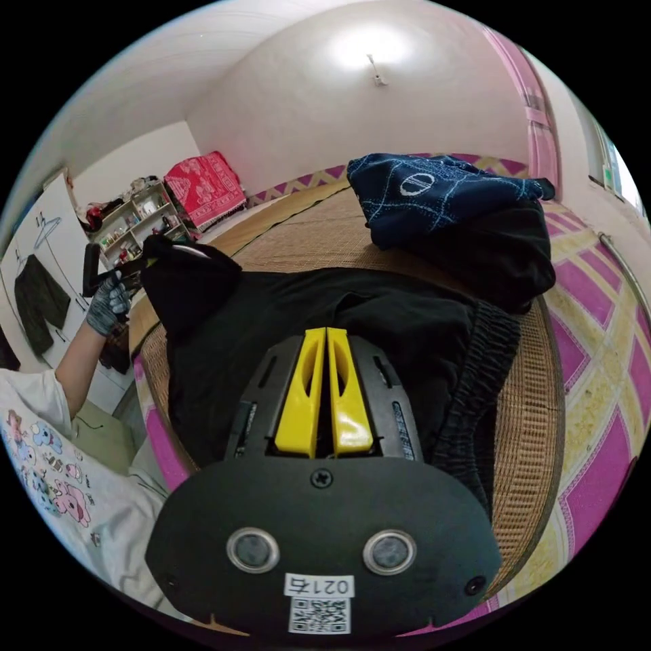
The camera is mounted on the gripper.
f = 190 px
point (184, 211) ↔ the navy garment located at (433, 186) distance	307 centimeters.
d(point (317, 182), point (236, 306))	217 centimeters.
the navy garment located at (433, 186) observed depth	24 centimeters.
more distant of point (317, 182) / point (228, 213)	Point (228, 213).
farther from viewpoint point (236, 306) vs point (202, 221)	Point (202, 221).
